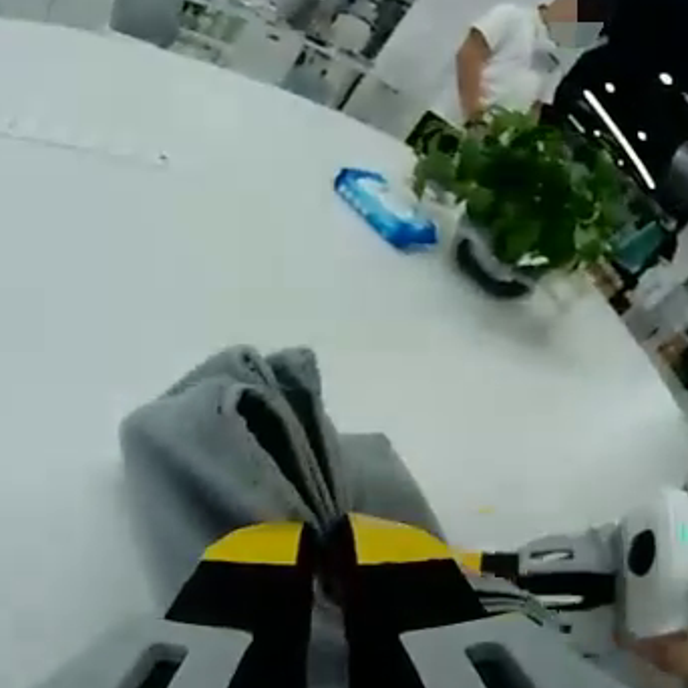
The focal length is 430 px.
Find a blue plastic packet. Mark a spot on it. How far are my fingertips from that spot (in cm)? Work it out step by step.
Where the fingertips would meet: pixel (309, 504), depth ≈ 12.4 cm
Blue plastic packet: pixel (357, 186), depth ≈ 63.3 cm
Forward = object depth - fingertip depth = 63.3 - 12.4 = 50.9 cm
Right of the fingertips ≈ 6.4 cm
Down from the fingertips ≈ -28.8 cm
Distance = √(forward² + right² + down²) = √(50.9² + 6.4² + (-28.8)²) = 58.8 cm
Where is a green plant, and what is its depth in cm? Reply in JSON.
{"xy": [546, 192], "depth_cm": 56.1}
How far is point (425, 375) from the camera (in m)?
0.436
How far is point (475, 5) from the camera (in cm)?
278.8
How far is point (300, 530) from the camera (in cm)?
10.0
